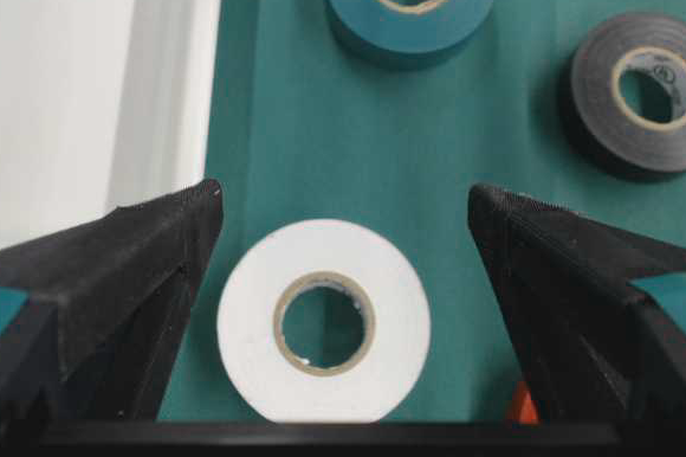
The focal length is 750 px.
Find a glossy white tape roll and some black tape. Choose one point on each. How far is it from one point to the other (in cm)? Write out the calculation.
Glossy white tape roll: at (309, 255), depth ≈ 27.4 cm
Black tape: at (655, 45), depth ≈ 31.1 cm
Gap across the image ≈ 16.4 cm
Depth gap = 31.1 − 27.4 = 3.7 cm
Straight-line distance = √(gap across the image² + depth gap²) = √(16.4² + 3.7²) = 16.8 cm
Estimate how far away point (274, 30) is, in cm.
32.1
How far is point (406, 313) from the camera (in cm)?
27.0
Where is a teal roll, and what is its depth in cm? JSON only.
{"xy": [395, 36], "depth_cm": 30.6}
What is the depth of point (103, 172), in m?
0.296
